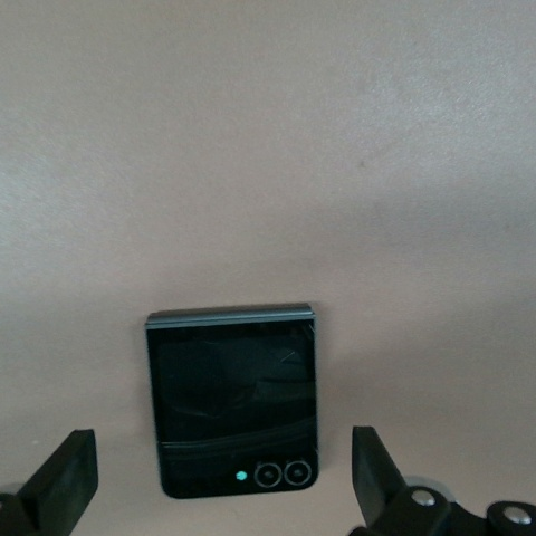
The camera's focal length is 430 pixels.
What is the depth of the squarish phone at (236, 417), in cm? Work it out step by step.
Real size: about 8.2 cm
Opposite edges: (229, 311), (242, 494)
Apparent size = sqrt((242 - 229)^2 + (494 - 311)^2) = 183 px
Distance = focal length * real size / apparent size = 430 * 8.2 / 183 = 19.3 cm
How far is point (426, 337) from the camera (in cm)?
20.0
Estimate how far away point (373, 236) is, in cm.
19.3
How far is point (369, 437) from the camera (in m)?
0.14
